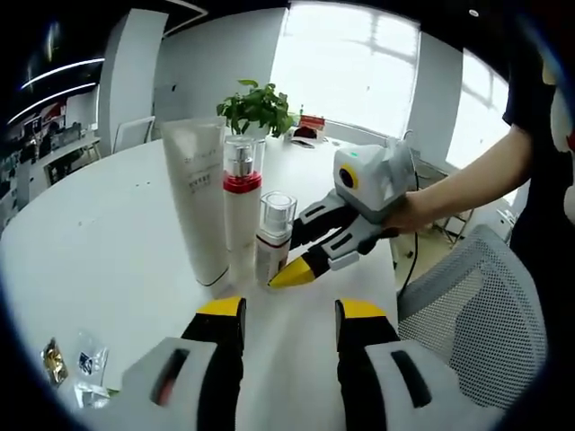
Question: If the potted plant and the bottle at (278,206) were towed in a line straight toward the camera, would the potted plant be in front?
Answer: no

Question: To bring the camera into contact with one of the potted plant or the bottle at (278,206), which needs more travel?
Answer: the potted plant

